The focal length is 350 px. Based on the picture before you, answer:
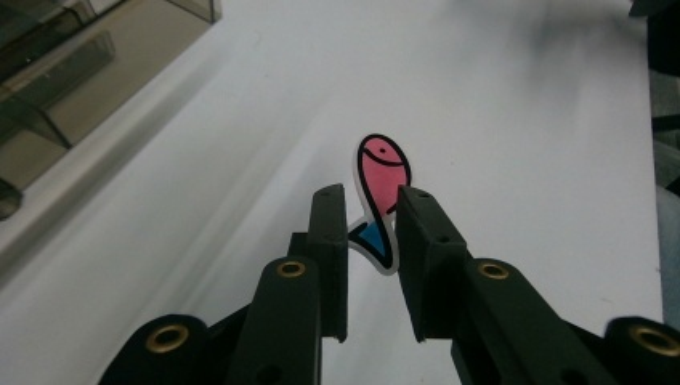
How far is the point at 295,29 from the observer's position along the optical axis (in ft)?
0.81

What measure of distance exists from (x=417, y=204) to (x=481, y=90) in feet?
0.64

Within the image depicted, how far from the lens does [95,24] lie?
0.299 ft

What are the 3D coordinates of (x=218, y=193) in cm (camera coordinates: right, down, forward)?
(-6.2, 0.0, 17.8)

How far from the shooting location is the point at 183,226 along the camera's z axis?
0.17 m

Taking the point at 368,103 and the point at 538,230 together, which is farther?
the point at 368,103

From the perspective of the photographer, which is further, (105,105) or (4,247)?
(4,247)

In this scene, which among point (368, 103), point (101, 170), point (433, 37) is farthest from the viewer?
point (433, 37)

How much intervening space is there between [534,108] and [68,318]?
0.975ft

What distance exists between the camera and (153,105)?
19.7 centimetres

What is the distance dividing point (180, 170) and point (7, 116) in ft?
0.32

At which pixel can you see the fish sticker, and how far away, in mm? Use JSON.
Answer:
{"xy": [382, 188], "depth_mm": 100}

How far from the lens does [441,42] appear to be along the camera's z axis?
0.884 ft

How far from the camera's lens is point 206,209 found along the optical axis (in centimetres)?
17.2

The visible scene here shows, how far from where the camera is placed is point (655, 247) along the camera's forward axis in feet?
0.68

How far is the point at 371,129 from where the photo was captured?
215 mm

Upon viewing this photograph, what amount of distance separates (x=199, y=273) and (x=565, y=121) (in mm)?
261

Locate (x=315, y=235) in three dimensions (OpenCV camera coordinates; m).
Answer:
(-0.006, 0.010, 0.081)
